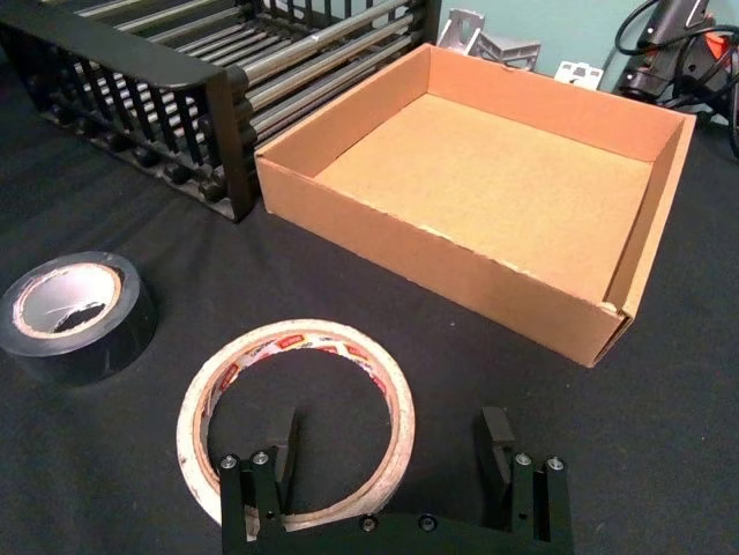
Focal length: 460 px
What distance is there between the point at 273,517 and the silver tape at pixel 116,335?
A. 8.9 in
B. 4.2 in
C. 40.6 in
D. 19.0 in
B. 4.2 in
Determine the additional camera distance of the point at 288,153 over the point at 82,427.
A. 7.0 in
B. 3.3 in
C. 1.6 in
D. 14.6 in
B. 3.3 in
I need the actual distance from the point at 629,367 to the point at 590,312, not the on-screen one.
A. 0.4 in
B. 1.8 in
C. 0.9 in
B. 1.8 in
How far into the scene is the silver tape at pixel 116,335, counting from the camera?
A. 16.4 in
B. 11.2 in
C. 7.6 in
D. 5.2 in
C. 7.6 in
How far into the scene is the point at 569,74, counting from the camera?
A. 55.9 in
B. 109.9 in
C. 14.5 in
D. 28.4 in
C. 14.5 in
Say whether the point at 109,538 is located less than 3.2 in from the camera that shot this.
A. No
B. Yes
A. No
